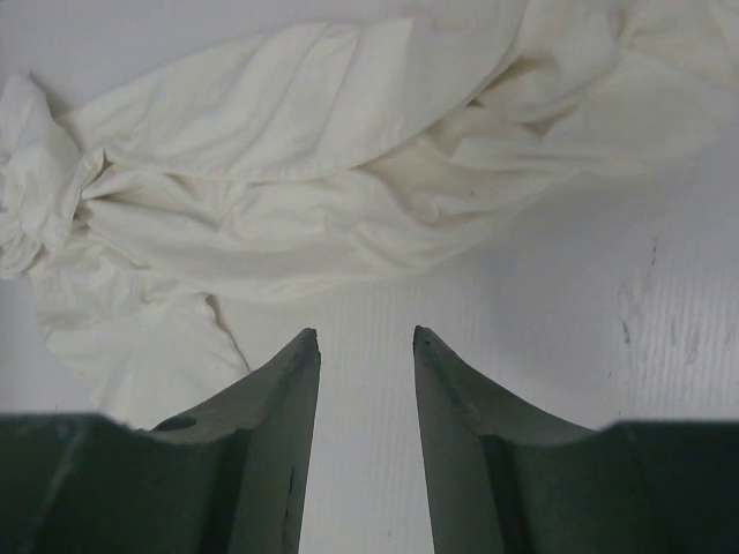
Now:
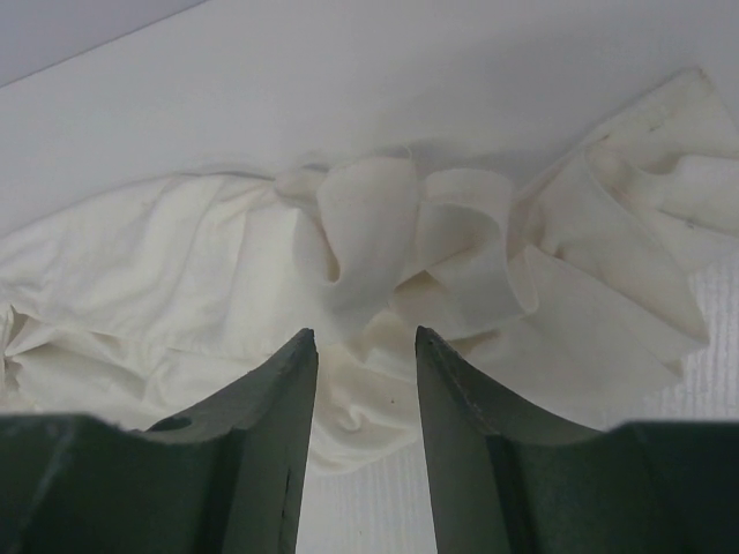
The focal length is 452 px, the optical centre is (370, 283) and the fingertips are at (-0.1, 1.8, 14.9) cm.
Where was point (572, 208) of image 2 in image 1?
out of view
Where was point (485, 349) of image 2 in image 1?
[563, 124]
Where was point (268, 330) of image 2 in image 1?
[361, 142]
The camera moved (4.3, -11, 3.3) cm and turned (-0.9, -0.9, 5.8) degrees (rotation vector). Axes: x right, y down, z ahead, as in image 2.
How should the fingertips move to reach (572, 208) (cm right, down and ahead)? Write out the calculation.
Same point in image 1: out of view, so can't triangulate
Estimated depth ~ 15.3 cm
Right of the camera = (x - centre x) * depth / focal length = (572 - 370) * 15.3 / 452 = 6.8 cm
Down from the camera = (y - centre y) * depth / focal length = (208 - 283) * 15.3 / 452 = -2.5 cm
Offset = (right, down, depth) - fingertips = (6.8, -2.5, 15.3) - (-0.1, 1.8, 14.9) = (6.9, -4.3, 0.4) cm
Between the fingers? no
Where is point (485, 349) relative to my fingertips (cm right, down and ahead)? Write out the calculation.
Same point in image 1: (563, 124)
Lens distortion: small
Corrected for the turn = (563, 124) rotated by (0.9, 0.9, -5.8) degrees = (555, 96)
Disparity in y = 96 - 349 = -253 px
Pixels from centre = 96 - 283 = -187 px
Depth = (focal length * move down - pixels from centre * move ahead) / disparity = (452 * (-11) - (-187) * 3.3) / (-253) = (-4972 - (-617.1)) / (-253) = -4354.9 / (-253) = 17.2 cm
Right of the camera = (x - centre x) * depth / focal length = (485 - 370) * 17.2 / 452 = 4.4 cm
Down from the camera = (y - centre y) * depth / focal length = (349 - 283) * 17.2 / 452 = 2.5 cm
Offset = (right, down, depth) - fingertips = (4.4, 2.5, 17.2) - (-0.1, 1.8, 14.9) = (4.5, 0.7, 2.3) cm
Between the fingers? no
